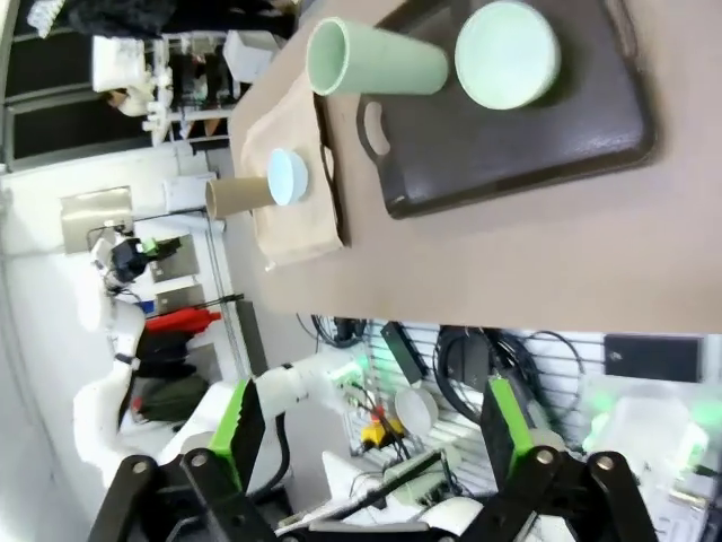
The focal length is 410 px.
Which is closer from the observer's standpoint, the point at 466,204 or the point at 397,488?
the point at 466,204

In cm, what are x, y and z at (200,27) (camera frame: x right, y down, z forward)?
(-91.1, -140.0, 188.0)

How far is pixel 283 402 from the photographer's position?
0.95 metres

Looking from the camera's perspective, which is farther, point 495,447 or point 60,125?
point 60,125

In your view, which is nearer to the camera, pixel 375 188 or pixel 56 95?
pixel 375 188

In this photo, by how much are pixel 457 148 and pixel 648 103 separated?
0.25 metres

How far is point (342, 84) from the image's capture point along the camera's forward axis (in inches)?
15.45

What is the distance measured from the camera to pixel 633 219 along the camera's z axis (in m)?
0.33

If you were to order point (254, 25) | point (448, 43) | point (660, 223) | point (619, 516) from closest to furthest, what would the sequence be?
point (619, 516)
point (660, 223)
point (448, 43)
point (254, 25)

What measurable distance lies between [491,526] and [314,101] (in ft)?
2.41

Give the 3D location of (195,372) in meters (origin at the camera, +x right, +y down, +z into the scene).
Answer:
(-1.773, 1.007, 4.042)

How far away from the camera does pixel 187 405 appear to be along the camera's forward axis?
386.8 cm

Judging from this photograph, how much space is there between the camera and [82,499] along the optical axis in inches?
132.77

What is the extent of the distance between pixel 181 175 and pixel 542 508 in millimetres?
4569

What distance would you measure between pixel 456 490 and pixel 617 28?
2.819 ft

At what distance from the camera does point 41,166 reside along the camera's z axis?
3177 millimetres

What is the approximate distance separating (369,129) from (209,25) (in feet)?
6.38

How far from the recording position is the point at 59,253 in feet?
11.03

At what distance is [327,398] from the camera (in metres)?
1.05

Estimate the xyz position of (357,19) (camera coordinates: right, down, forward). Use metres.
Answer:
(-0.009, -0.421, 0.580)

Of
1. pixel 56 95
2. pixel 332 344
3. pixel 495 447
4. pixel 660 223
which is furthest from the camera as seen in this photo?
pixel 56 95

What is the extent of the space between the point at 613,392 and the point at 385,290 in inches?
15.81

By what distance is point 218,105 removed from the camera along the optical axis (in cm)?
282.5
